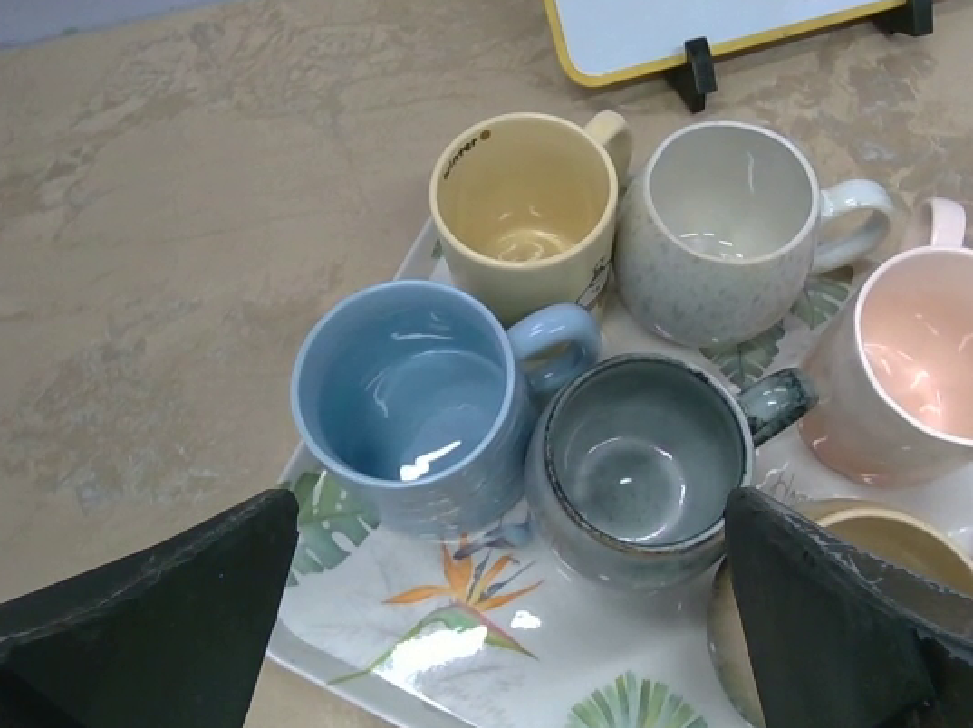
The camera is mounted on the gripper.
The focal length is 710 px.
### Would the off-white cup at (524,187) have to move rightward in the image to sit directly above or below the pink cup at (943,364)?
yes

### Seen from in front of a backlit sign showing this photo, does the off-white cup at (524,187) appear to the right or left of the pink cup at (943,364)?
left

